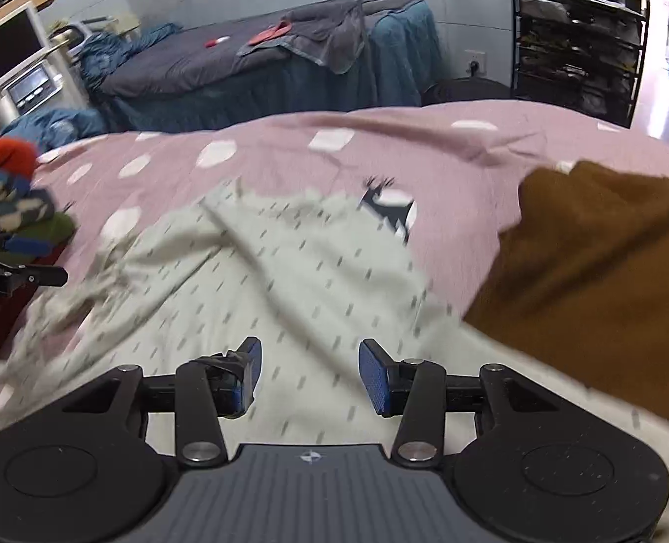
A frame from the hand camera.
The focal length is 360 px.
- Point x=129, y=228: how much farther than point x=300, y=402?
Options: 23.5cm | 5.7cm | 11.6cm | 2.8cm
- 23.5cm
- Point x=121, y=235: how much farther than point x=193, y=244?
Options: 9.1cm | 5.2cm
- 9.1cm
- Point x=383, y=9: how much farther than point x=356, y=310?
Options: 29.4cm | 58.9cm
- 58.9cm
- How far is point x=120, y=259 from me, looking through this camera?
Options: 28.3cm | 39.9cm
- 39.9cm
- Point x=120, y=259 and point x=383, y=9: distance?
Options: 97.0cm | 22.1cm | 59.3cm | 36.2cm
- 97.0cm
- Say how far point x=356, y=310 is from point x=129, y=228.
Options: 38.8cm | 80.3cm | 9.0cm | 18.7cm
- 38.8cm
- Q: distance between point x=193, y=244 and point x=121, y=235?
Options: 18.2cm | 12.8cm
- 18.2cm
